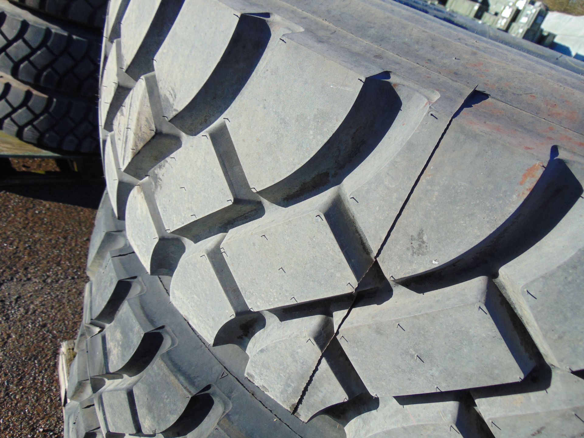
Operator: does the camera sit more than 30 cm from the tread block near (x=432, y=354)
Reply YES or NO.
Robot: YES
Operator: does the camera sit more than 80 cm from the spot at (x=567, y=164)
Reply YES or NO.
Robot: NO
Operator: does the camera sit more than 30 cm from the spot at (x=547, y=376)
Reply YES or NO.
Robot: YES
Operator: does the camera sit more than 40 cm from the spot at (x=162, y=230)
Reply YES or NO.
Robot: YES
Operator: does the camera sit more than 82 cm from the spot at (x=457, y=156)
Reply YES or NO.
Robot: NO
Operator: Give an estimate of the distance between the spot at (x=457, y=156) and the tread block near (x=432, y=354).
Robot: 12.6 cm
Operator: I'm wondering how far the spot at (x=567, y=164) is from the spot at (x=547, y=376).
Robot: 13.0 cm
